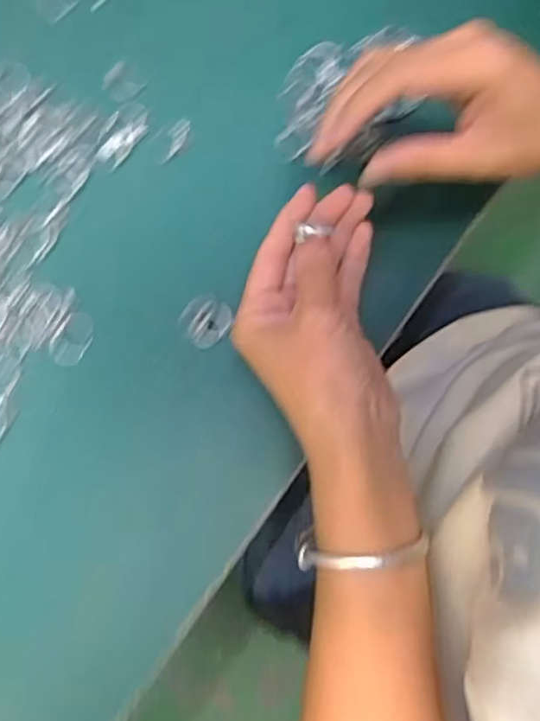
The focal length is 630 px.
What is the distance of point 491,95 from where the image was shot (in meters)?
0.276

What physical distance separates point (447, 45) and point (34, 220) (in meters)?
0.246

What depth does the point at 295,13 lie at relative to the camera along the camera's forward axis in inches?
15.74

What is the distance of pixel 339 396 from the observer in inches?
10.83

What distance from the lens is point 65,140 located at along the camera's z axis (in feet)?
1.242

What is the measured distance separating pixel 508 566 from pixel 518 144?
180mm

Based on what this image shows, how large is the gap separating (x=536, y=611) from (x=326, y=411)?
103 millimetres

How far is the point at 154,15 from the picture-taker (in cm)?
39.6

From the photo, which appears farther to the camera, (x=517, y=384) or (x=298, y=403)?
(x=517, y=384)

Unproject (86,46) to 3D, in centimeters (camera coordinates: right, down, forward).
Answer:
(-12.0, -20.6, 39.1)

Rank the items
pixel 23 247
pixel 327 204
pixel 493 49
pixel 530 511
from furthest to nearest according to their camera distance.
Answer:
pixel 23 247 → pixel 327 204 → pixel 493 49 → pixel 530 511

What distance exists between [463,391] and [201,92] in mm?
243

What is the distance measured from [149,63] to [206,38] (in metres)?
0.041

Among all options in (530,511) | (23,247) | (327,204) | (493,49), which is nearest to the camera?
(530,511)

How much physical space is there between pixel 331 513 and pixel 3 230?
0.830 feet

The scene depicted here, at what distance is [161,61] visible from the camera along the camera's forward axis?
38.5cm

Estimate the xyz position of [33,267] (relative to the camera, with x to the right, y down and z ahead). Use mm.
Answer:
(-143, -56, 364)

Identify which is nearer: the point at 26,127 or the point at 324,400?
the point at 324,400

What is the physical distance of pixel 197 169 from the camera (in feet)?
1.260

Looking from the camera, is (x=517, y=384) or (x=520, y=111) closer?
(x=520, y=111)

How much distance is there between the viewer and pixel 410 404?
0.418m

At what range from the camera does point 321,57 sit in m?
0.388

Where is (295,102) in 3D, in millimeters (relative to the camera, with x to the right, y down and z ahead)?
(15, -161, 386)
